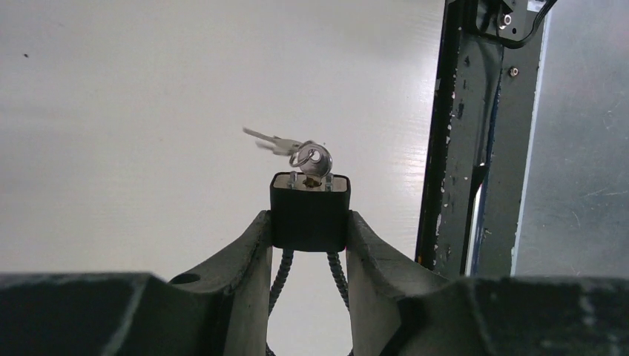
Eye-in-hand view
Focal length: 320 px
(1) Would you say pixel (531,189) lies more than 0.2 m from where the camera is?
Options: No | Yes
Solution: Yes
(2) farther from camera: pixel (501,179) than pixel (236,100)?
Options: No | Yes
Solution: Yes
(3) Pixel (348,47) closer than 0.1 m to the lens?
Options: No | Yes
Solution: No
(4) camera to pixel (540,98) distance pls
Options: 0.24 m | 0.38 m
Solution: 0.38 m
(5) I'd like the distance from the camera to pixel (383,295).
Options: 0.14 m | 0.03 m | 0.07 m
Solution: 0.07 m
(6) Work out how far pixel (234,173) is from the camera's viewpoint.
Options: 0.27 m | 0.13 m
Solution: 0.27 m
